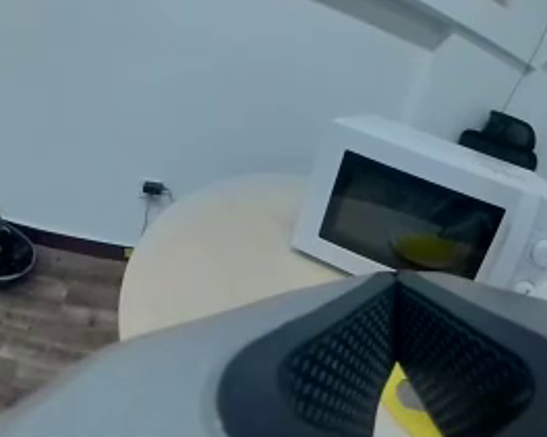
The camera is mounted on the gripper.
- Pick the farther one: the surface at (264, 224) or the surface at (336, 96).
- the surface at (336, 96)
- depth check: the surface at (467, 139) beyond the surface at (392, 162)?
- yes
- Tell me: the surface at (361, 131) or the surface at (216, 214), which is nearer the camera?
- the surface at (361, 131)
- How far from the camera would you say the surface at (535, 44) is?
- approximately 1122 mm
